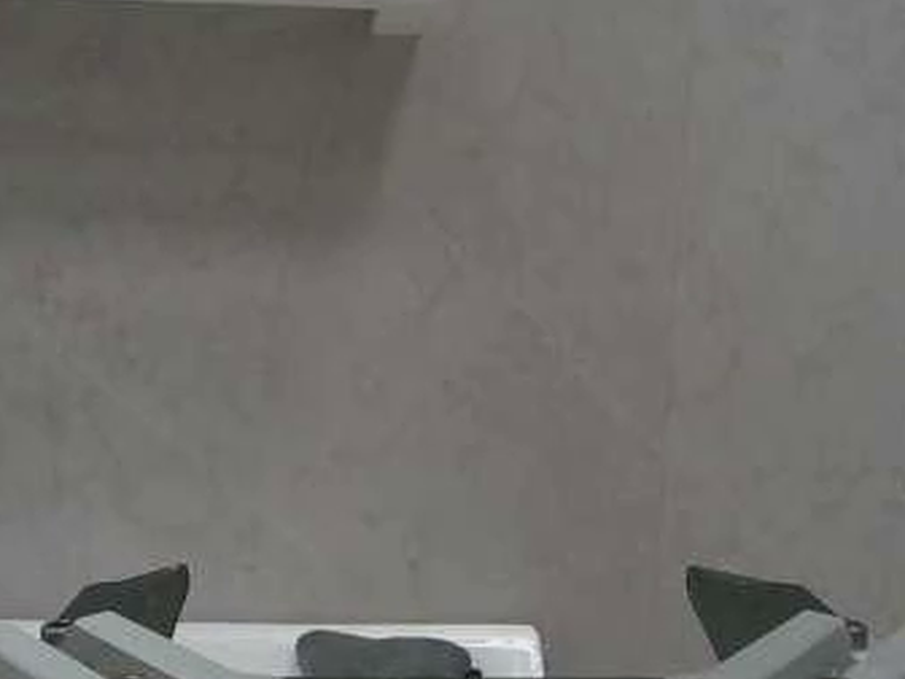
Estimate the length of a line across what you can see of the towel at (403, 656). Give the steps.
Physical span ≈ 10.5 cm
Opposite edges: (294, 652), (472, 660)
Span in pixels = √((472 − 294)² + (660 − 652)²) = 178 px
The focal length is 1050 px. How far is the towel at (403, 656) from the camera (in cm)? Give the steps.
Depth = focal length × physical span / span in pixels = 1050 × 10.5 / 178 = 61.9 cm
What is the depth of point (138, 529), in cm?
64.6
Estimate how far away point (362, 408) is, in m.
0.642
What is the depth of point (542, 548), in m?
0.664
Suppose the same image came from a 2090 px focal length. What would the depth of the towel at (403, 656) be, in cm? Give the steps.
Depth = focal length × physical span / span in pixels = 2090 × 10.5 / 178 = 123.3 cm
